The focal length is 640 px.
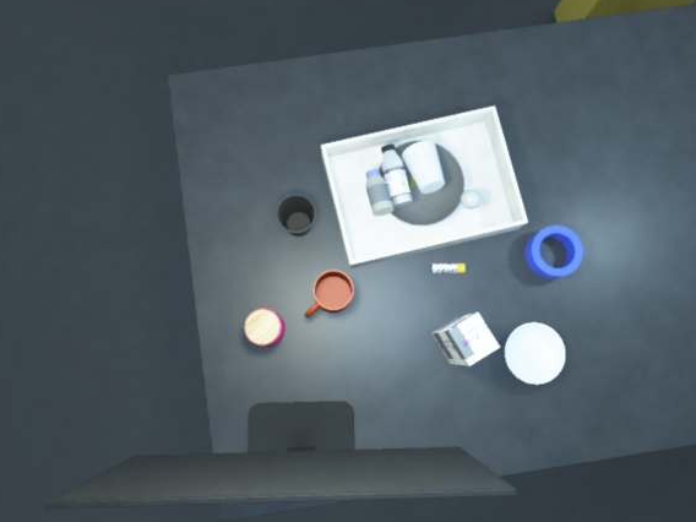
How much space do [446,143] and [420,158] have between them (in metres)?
0.127

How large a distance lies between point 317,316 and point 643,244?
2.401 feet

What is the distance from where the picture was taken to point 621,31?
147.5cm

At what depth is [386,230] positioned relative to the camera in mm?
1394

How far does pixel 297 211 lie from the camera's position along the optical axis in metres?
1.388

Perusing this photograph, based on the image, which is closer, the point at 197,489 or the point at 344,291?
the point at 197,489

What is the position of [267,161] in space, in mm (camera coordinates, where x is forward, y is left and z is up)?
(1413, 177, 221)

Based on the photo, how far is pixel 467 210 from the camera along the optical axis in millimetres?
1405

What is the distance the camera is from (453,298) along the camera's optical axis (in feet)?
4.528

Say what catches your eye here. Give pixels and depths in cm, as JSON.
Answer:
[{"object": "bottle", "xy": [378, 194], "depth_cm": 131.1}, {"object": "cup", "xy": [424, 166], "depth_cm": 132.5}, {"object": "monitor", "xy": [289, 468], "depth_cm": 102.2}]

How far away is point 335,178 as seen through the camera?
140.8cm

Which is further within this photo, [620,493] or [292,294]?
[620,493]

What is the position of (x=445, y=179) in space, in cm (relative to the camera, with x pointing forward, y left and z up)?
(140.3, -21.4, 17.9)

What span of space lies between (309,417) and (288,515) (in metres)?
0.939

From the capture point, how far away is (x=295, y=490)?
0.859m

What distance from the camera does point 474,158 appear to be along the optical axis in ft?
4.664

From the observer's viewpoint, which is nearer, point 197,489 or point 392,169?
point 197,489

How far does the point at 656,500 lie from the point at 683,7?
155.4 centimetres
